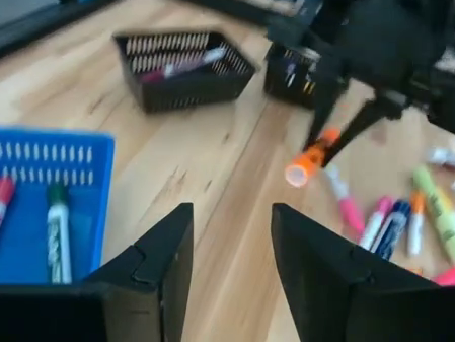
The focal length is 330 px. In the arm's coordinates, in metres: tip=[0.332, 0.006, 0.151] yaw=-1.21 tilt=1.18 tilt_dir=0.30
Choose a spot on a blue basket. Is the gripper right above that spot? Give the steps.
Blue basket: pixel (28, 230)
Where the gripper would land: below the image
Offset right in the image ≈ -0.131 m
Offset up in the image ≈ 0.086 m
Image right, in the arm's axes = (cos(yaw), sin(yaw)) = (cos(-1.21), sin(-1.21)) = (0.353, -0.936)
Image up, in the arm's axes = (-sin(yaw), cos(yaw)) = (0.936, 0.353)
Move = offset right * image right + offset up * image up = -0.131 * (0.353, -0.936) + 0.086 * (0.936, 0.353) = (0.034, 0.153) m
Target = tip + move = (0.332, 0.006) + (0.034, 0.153) = (0.366, 0.159) m
Distance to move = sqrt(0.034^2 + 0.153^2) = 0.157 m
Lined up (within 0.02 m)? 0.157 >= 0.02, so no
